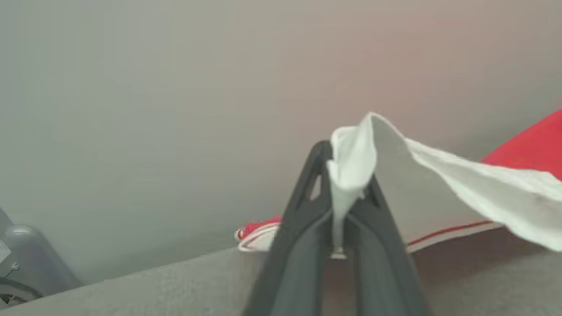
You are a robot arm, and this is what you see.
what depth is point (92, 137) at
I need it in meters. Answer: Looks like 0.418 meters.
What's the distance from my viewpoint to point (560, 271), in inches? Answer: Roughly 7.6 inches from the viewpoint.
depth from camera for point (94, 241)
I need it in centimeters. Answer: Estimated at 50.9 centimeters.
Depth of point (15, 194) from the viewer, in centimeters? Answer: I'd say 45.7 centimeters.
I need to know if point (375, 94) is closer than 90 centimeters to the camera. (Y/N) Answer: Y
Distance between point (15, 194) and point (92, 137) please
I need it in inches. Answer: About 5.0 inches apart.
